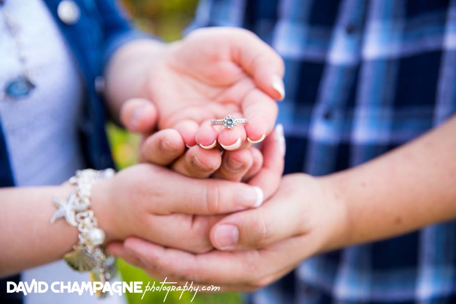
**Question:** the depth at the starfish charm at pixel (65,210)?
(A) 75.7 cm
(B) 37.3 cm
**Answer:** (B) 37.3 cm

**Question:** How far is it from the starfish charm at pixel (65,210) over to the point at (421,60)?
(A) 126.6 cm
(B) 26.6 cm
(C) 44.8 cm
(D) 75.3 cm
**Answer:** (B) 26.6 cm

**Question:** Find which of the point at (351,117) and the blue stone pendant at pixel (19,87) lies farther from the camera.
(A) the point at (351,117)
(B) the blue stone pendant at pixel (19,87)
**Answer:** (A) the point at (351,117)

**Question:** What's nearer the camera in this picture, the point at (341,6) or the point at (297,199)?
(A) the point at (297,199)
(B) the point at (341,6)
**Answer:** (A) the point at (297,199)

